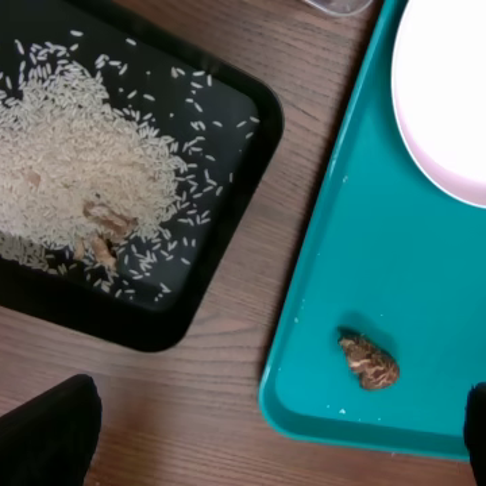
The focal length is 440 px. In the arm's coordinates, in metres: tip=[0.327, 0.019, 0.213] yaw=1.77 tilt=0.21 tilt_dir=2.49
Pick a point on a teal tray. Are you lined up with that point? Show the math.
Teal tray: at (459, 281)
Spot straight below the gripper: (233, 196)
Gap right in the image ≈ 0.179 m
Gap up in the image ≈ -0.075 m
Image right, in the arm's axes = (cos(yaw), sin(yaw)) = (cos(1.77), sin(1.77)) = (-0.198, 0.980)
Image up, in the arm's axes = (-sin(yaw), cos(yaw)) = (-0.980, -0.198)
Move = gap right × image right + gap up × image up = 0.179 × (-0.198, 0.980) + (-0.075) × (-0.980, -0.198) = (0.038, 0.190) m
New position = tip + move = (0.327, 0.019) + (0.038, 0.190) = (0.365, 0.209) m
Length of the move = √(0.038² + 0.190²) = 0.194 m
Lined up (within 0.02 m)? 0.194 ≥ 0.02, so no
